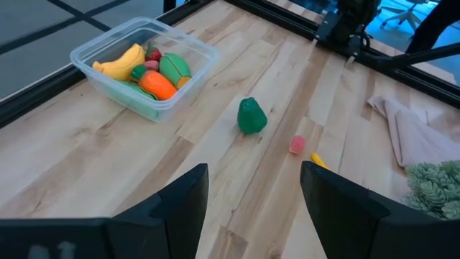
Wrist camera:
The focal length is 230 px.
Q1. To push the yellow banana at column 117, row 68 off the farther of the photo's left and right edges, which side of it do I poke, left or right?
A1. Left

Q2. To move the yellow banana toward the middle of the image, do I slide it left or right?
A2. Right

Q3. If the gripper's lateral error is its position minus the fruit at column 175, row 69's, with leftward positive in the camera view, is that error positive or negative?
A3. Negative

